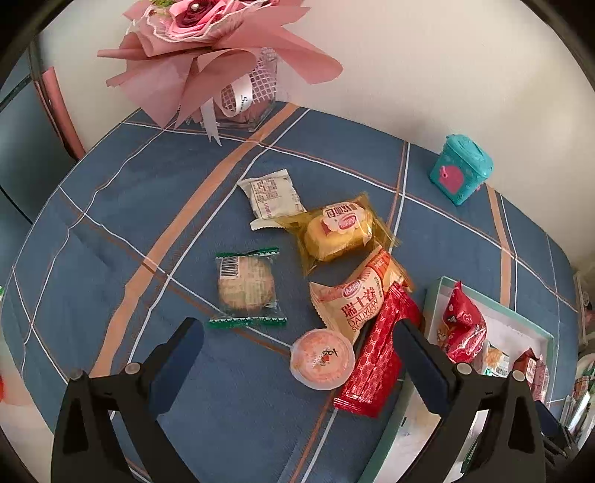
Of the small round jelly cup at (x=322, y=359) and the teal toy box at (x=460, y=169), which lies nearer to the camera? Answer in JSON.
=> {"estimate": "small round jelly cup"}
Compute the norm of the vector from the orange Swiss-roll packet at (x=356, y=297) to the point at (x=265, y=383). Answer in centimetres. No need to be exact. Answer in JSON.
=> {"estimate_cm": 11}
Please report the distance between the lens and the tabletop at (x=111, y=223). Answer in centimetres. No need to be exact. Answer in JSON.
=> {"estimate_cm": 23}
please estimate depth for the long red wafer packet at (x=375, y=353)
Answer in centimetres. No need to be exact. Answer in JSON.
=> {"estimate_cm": 17}
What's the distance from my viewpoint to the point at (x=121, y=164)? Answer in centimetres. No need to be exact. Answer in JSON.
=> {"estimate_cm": 29}
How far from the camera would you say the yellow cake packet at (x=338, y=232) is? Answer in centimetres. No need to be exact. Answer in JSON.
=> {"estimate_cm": 20}
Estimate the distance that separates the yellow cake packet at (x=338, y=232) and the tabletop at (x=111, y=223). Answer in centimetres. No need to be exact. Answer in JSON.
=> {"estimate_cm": 29}
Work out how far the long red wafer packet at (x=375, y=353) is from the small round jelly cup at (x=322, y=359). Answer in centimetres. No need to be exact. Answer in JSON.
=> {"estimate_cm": 5}
